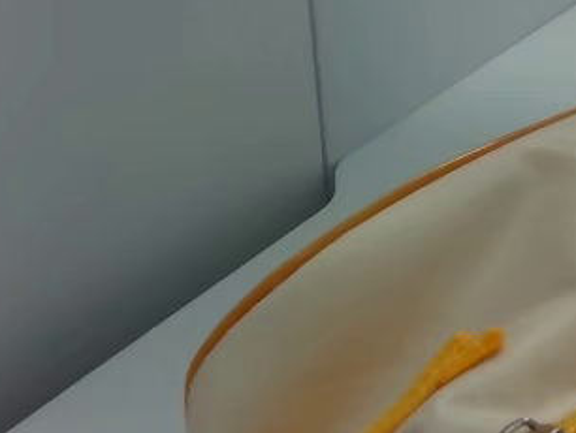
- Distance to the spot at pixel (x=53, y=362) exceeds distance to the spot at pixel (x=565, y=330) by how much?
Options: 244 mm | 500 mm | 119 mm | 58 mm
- 244 mm
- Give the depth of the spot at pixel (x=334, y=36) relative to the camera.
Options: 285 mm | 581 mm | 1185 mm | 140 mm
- 581 mm
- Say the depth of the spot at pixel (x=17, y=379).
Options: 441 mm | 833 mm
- 441 mm
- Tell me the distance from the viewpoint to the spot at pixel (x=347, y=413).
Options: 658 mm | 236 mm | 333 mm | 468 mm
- 236 mm
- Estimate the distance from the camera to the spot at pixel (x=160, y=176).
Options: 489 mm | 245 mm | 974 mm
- 489 mm
